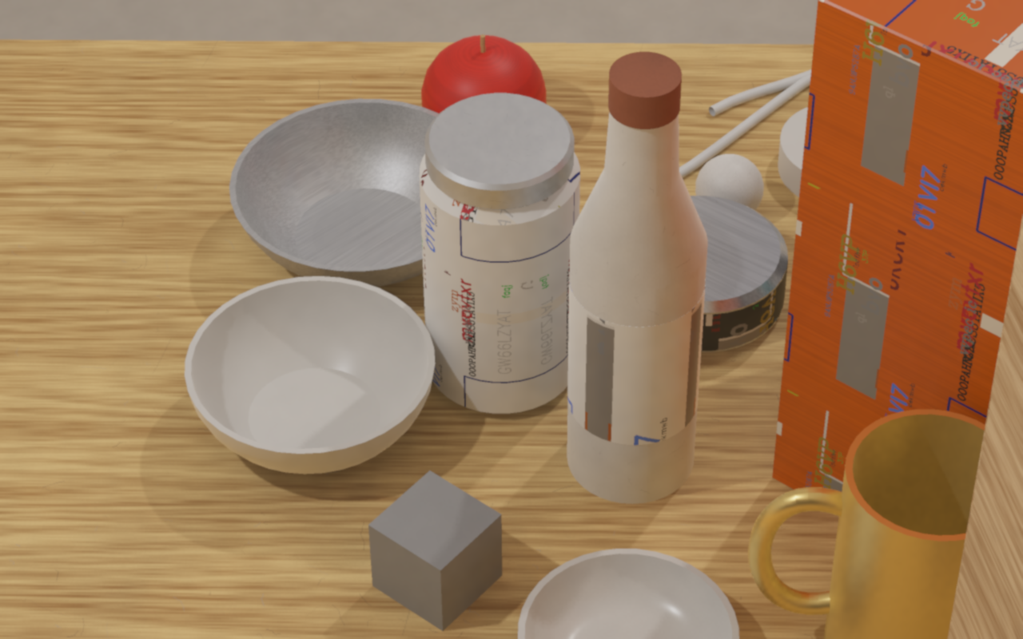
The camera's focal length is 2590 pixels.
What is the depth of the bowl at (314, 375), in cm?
121.6
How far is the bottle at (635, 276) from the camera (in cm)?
112.4
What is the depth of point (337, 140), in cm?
135.8
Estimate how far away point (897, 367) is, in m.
1.114
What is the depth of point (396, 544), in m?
1.134
